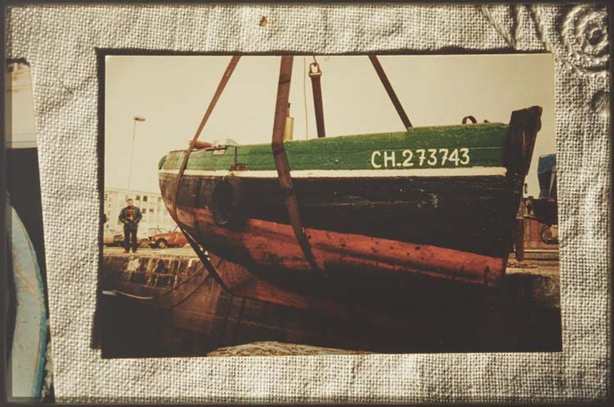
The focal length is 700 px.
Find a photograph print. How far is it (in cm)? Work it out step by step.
Position in the image: (328, 205)
Edges: (103, 209), (556, 201)
Span in pixels = √((556 - 103)² + (209 - 201)²) = 453 px
True span ≈ 14.9 cm
Depth = focal length · true span / span in pixels = 700 · 14.9 / 453 = 23.0 cm
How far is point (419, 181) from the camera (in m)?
0.23
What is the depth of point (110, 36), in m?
0.23
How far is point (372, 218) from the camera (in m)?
0.23
